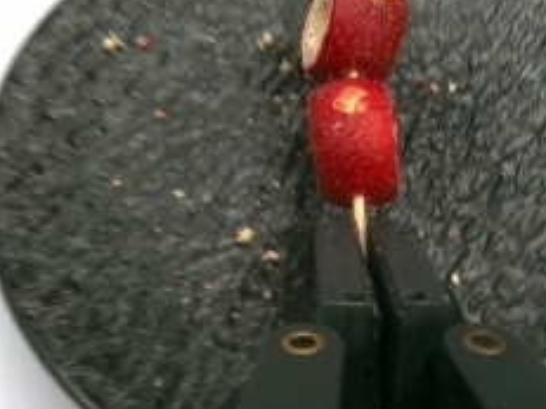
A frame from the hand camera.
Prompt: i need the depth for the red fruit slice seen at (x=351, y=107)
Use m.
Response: 0.10

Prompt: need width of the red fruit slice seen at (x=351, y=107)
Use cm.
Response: 2

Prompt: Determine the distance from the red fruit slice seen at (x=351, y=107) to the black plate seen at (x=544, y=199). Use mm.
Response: 90

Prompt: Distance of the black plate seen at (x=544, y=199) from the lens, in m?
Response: 0.16

